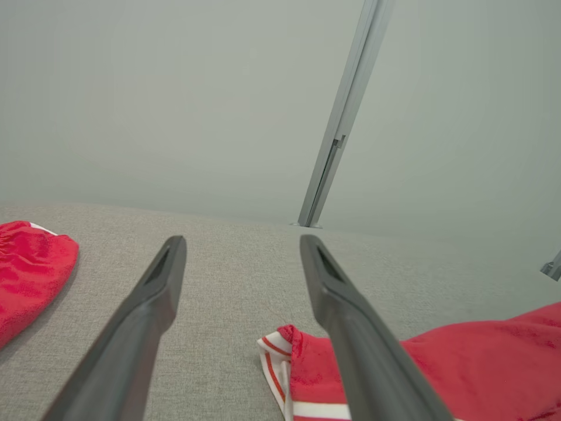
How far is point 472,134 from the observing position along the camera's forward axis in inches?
33.12

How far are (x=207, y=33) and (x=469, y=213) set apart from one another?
3.020 ft

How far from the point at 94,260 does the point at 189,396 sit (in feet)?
0.596

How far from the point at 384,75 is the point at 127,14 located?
59.5cm

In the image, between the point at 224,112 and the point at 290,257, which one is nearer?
the point at 290,257

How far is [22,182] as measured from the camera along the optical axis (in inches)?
24.15

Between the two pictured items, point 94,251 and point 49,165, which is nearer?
point 94,251

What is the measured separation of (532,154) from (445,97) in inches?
14.52

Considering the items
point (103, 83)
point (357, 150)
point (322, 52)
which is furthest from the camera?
point (357, 150)

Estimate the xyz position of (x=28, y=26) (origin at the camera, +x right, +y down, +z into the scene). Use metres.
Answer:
(-0.494, -0.364, 0.490)

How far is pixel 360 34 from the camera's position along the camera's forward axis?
664 mm

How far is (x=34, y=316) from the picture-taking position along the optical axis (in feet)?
0.645

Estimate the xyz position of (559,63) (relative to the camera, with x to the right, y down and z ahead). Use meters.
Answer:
(0.743, -0.392, 0.793)

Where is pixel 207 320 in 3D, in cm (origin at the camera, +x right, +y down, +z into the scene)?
(-6.5, 9.9, 25.4)

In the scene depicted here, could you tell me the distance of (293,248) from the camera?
1.380ft

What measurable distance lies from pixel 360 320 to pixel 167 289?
0.050 metres

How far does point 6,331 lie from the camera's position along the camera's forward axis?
0.567 feet

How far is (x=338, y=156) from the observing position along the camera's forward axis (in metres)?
0.790

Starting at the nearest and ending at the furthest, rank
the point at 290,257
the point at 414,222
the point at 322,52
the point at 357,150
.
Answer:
the point at 290,257 → the point at 322,52 → the point at 357,150 → the point at 414,222

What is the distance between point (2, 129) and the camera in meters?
0.555

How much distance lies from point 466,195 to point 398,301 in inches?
28.86

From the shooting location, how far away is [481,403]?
0.233 metres

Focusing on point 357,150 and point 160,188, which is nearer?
point 160,188
